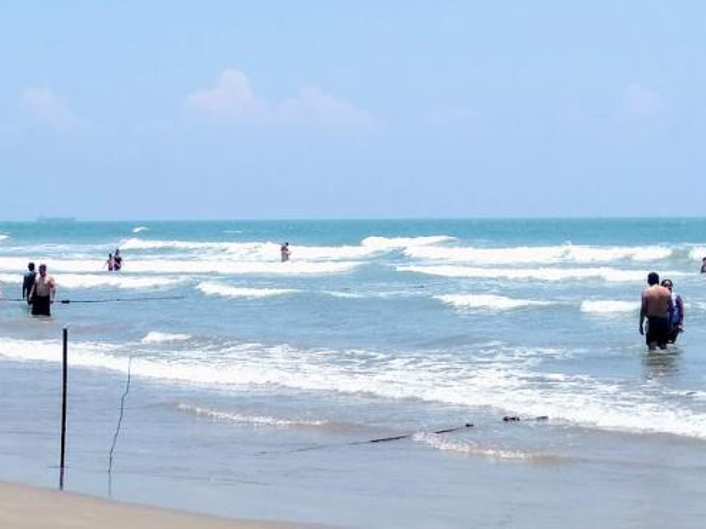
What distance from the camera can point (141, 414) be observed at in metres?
14.5

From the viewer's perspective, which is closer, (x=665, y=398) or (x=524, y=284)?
(x=665, y=398)

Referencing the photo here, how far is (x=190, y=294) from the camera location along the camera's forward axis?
34.5 m

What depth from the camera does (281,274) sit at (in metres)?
46.5

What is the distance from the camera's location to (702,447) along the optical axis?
13.0 m

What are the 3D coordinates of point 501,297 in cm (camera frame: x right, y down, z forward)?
(346, 77, 3150)

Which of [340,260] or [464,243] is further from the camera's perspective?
[464,243]

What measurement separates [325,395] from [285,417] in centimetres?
164

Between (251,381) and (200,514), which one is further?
(251,381)

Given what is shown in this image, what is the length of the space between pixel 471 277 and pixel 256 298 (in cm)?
1213

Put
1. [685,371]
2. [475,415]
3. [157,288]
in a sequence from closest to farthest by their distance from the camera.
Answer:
[475,415], [685,371], [157,288]

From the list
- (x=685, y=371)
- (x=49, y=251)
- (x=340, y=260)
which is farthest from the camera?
(x=49, y=251)

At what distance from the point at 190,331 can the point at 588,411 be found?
10495mm

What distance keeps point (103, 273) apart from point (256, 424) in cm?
3615

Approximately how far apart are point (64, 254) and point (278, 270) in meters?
22.1

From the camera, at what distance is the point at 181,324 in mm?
25303

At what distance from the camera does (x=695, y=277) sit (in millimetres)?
42438

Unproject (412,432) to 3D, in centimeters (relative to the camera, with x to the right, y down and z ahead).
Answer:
(59, 173, 1347)

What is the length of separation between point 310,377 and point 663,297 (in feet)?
19.1

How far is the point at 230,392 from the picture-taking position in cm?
1617

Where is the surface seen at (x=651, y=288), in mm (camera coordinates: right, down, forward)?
(4514, 358, 20726)

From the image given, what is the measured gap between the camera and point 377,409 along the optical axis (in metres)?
14.9

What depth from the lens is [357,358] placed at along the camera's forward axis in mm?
19537
